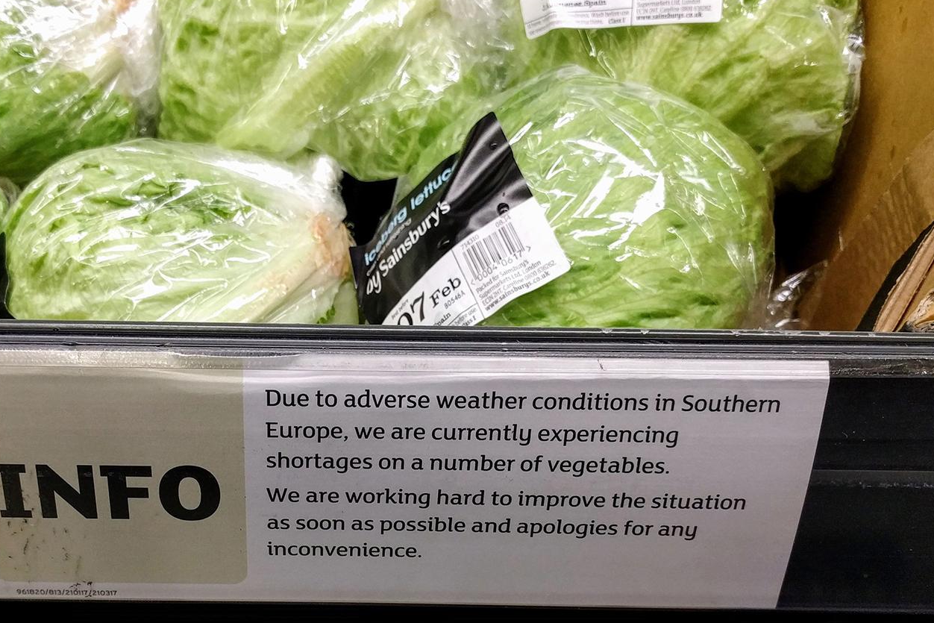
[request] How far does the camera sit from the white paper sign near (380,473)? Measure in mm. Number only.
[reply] 427
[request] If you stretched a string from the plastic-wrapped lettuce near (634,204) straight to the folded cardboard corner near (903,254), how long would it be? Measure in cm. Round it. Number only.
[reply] 10
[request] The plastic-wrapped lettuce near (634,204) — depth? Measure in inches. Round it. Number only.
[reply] 21
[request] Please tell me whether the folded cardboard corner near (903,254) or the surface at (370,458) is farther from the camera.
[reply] folded cardboard corner near (903,254)
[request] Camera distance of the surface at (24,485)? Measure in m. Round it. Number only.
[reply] 0.43
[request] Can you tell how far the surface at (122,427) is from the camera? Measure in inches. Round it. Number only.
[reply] 16
